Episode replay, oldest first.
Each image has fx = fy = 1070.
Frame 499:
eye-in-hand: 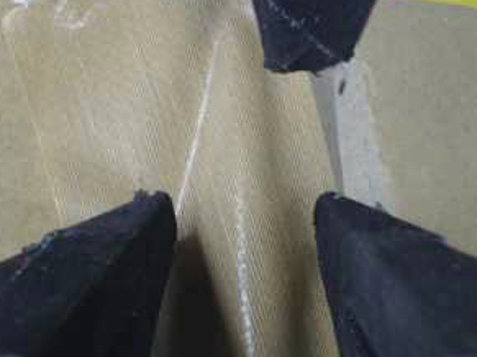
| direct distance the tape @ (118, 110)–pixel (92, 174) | 1.2 cm. |
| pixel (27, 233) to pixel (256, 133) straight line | 4.1 cm. |
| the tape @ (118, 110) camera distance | 18.5 cm. |
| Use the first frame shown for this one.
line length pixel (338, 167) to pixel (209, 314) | 3.5 cm. |
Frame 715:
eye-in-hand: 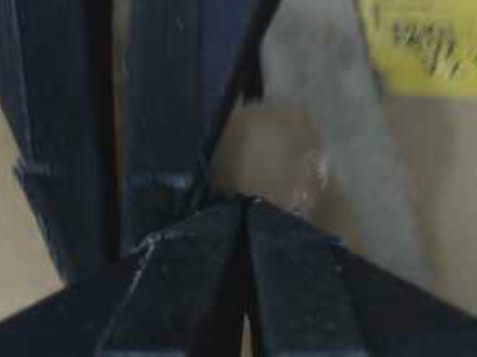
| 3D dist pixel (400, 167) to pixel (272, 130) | 2.6 cm. |
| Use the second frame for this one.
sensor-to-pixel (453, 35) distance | 22.9 cm. |
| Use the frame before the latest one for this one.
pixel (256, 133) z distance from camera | 17.7 cm. |
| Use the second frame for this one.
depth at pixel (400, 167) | 20.4 cm. |
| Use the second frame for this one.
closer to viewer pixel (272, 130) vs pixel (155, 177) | Pixel (155, 177). |
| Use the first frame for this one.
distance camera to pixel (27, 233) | 17.6 cm. |
